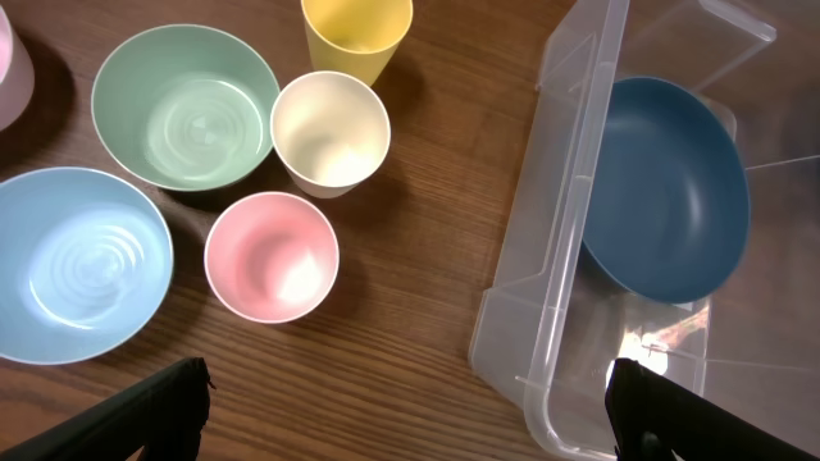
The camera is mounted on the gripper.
Prompt: You're looking through the wrist camera. How would you move to aim straight at the green bowl at (186, 87)?
Response: left: 176 mm, up: 31 mm

Prompt: You're looking through the wrist camera. How would you move to aim straight at the yellow cup at (356, 27)?
Response: left: 46 mm, up: 73 mm

Prompt: Please estimate how far the light blue bowl at (86, 251) lies ahead of the gripper tips along its pointing axis.
Response: around 184 mm

